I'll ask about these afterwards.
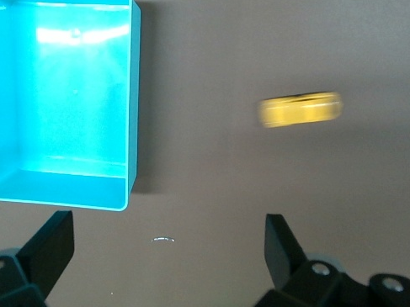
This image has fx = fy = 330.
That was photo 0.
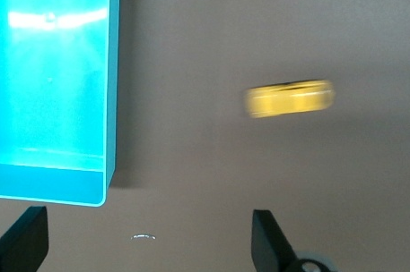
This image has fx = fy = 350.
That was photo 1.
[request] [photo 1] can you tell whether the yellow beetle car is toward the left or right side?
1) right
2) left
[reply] 1
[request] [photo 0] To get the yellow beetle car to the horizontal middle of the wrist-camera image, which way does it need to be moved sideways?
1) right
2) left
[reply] 2
